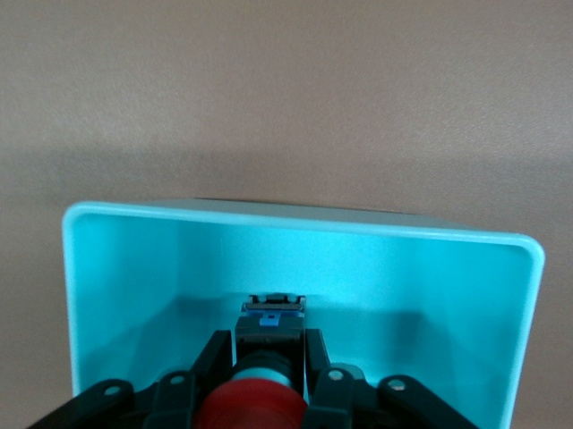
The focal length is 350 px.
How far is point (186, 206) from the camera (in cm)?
13.2
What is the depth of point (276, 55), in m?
0.159
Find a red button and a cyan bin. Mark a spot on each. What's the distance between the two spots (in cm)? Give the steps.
Red button: pixel (251, 404), depth ≈ 10.5 cm
Cyan bin: pixel (296, 220), depth ≈ 12.1 cm
Difference across the image ≈ 5.8 cm
Depth difference = 12.1 − 10.5 = 1.6 cm
Straight-line distance = √(difference across the image² + depth difference²) = √(5.8² + 1.6²) = 6.0 cm
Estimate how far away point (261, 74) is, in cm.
16.1
